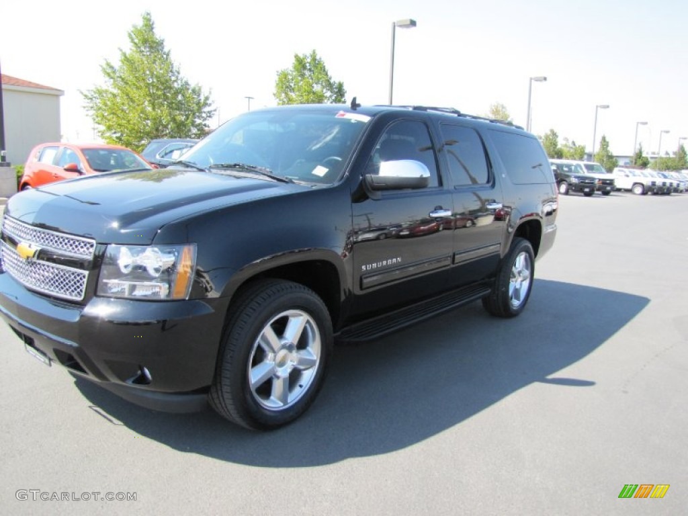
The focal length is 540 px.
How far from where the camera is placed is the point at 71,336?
2.62 meters

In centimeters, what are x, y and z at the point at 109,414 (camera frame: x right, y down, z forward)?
(-141, 94, 326)

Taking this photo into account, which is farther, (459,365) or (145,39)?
(145,39)

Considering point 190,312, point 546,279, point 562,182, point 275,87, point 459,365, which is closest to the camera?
point 190,312

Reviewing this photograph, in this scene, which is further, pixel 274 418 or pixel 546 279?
pixel 546 279

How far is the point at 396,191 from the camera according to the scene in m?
3.82

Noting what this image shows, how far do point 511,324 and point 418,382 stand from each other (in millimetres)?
1977

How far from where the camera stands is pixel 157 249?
2.58 meters

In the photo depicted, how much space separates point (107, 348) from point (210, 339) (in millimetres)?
475

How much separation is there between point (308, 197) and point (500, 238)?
269 centimetres

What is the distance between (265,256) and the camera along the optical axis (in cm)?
290

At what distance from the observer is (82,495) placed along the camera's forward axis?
254cm

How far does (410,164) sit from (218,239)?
59.5 inches

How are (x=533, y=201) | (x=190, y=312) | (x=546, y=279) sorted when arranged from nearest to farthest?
(x=190, y=312), (x=533, y=201), (x=546, y=279)

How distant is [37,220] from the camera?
9.72 ft

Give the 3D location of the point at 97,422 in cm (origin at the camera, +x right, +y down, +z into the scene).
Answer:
(-143, 96, 315)

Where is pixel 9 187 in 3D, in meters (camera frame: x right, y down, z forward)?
(-8.92, -1.87, 14.52)

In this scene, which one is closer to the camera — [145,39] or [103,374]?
[103,374]

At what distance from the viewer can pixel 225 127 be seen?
4609 mm

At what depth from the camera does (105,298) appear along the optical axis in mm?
2600

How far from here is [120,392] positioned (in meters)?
2.74

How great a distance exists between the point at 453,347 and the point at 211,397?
2.52m

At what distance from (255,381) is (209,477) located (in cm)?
54
